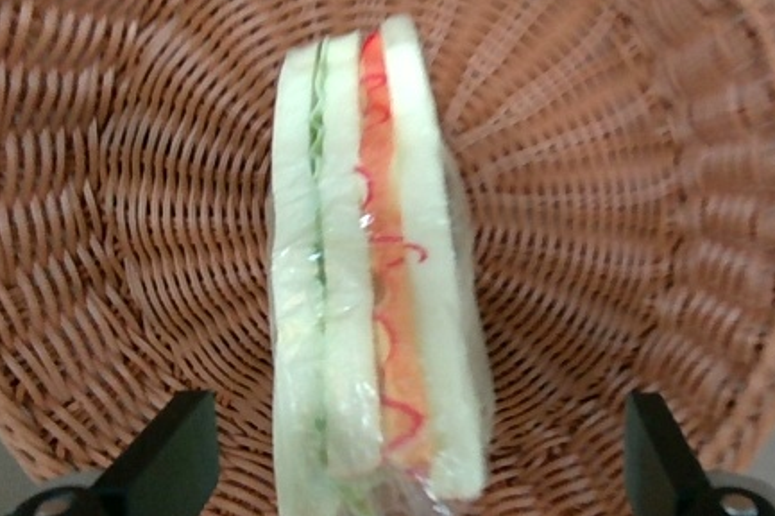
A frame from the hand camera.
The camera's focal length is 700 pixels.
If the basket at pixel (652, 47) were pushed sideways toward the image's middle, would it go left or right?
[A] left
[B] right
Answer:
[A]
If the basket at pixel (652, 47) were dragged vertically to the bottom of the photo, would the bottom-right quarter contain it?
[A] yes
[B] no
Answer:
[A]
